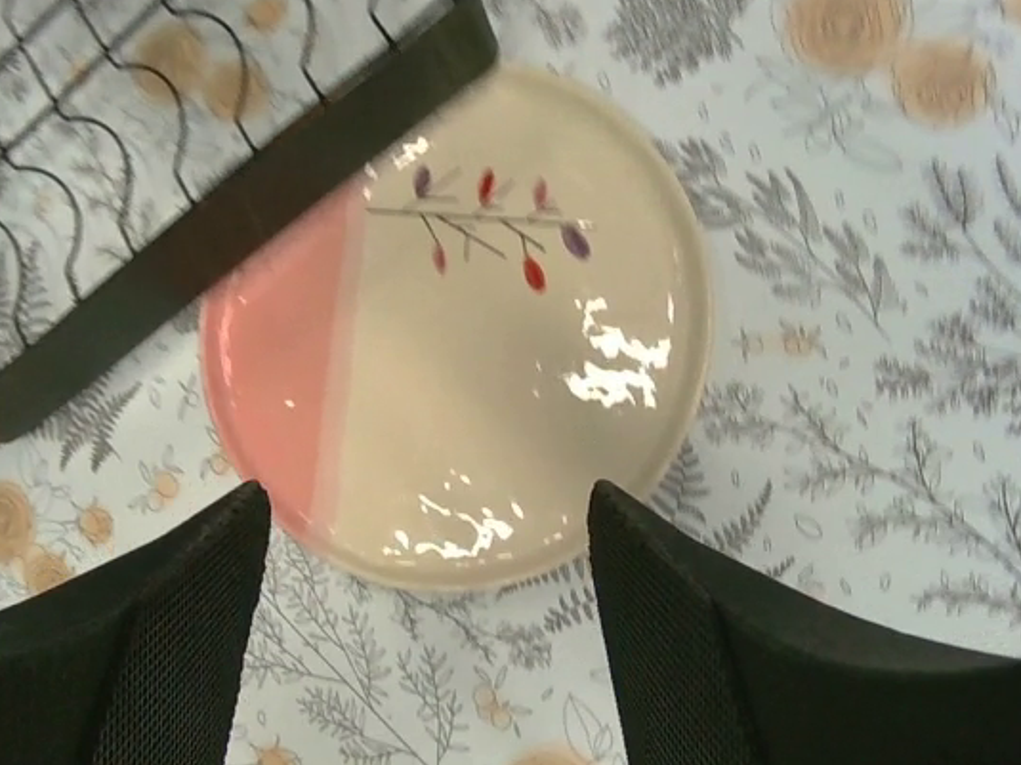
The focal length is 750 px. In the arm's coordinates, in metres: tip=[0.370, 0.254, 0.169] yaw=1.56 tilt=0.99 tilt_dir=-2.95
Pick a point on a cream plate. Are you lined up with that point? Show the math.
Cream plate: pixel (474, 338)
Going straight down, the gripper lands at: (540, 481)
Gap right in the picture ≈ -0.026 m
Gap up in the picture ≈ 0.056 m
Picture right, in the arm's axes = (cos(yaw), sin(yaw)) = (cos(1.56), sin(1.56)) = (0.011, 1.000)
Picture up, in the arm's axes = (-sin(yaw), cos(yaw)) = (-1.000, 0.011)
Move = gap right × picture right + gap up × picture up = -0.026 × (0.011, 1.000) + 0.056 × (-1.000, 0.011) = (-0.056, -0.025) m
New position = tip + move = (0.370, 0.254) + (-0.056, -0.025) = (0.314, 0.229) m
Length of the move = √((-0.056)² + (-0.025)²) = 0.061 m
Lined up (within 0.02 m)? 0.061 ≥ 0.02, so no
